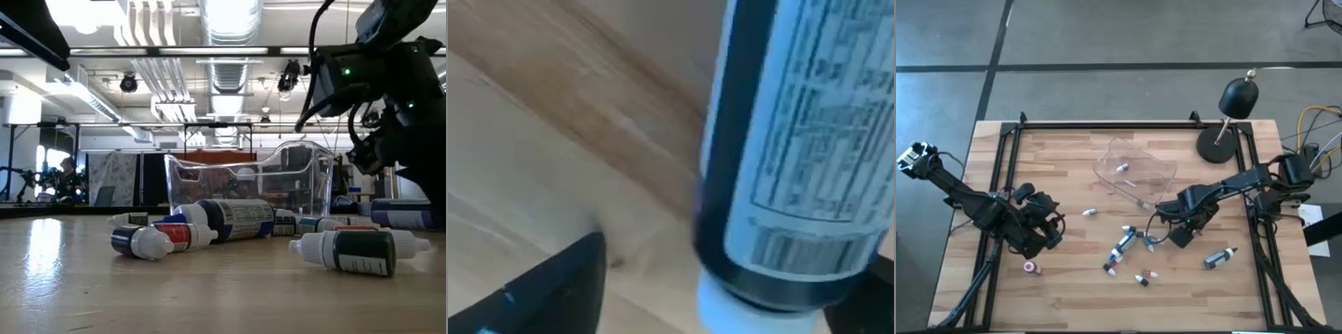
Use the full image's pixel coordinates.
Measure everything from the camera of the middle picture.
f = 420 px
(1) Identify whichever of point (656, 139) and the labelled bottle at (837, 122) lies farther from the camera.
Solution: point (656, 139)
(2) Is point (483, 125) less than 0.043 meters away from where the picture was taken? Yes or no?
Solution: no
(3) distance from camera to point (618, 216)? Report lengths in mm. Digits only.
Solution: 104
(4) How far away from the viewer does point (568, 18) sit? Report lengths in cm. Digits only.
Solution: 7.9
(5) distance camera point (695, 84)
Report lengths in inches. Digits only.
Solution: 3.4
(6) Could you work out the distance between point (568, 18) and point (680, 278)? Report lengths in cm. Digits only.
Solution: 7.2
